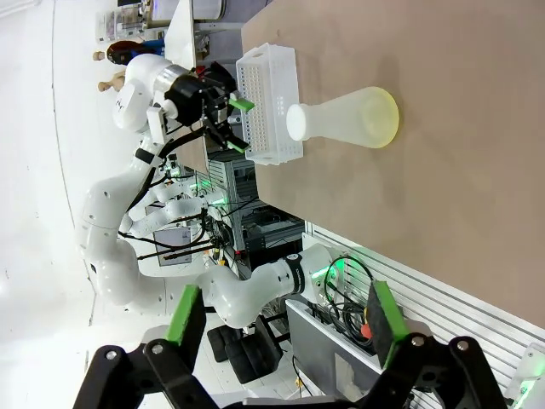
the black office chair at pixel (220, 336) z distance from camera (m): 3.032
